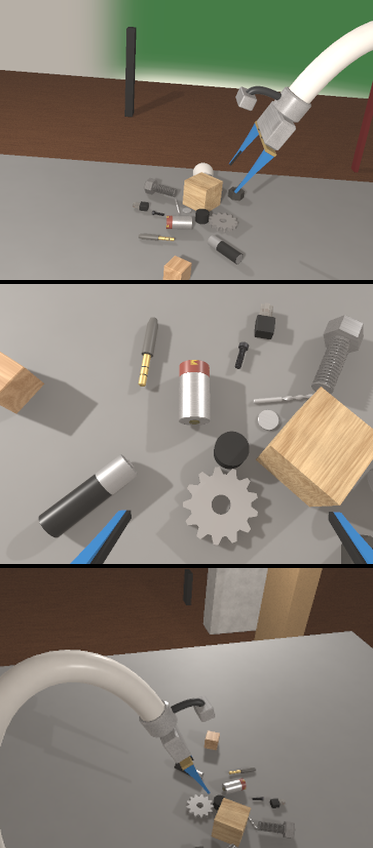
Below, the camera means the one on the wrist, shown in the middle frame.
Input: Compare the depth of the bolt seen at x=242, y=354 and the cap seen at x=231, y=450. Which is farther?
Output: the bolt
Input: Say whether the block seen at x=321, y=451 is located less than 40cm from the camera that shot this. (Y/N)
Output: Y
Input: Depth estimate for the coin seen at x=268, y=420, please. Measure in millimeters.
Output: 265mm
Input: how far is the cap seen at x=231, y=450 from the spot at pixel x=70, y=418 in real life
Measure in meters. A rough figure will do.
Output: 0.14m
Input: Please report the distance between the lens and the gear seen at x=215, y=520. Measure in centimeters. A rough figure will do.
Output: 24cm
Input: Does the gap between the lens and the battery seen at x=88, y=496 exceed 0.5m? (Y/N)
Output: N
